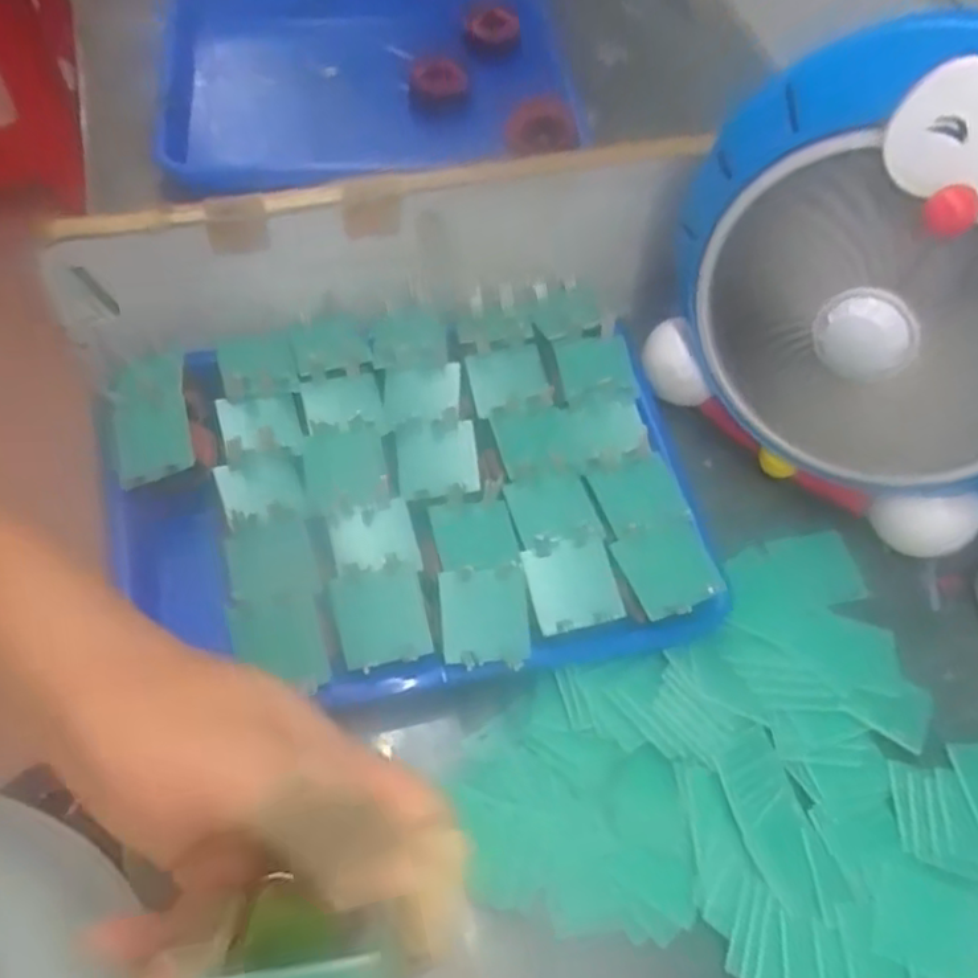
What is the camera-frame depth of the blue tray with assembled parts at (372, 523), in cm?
49.6
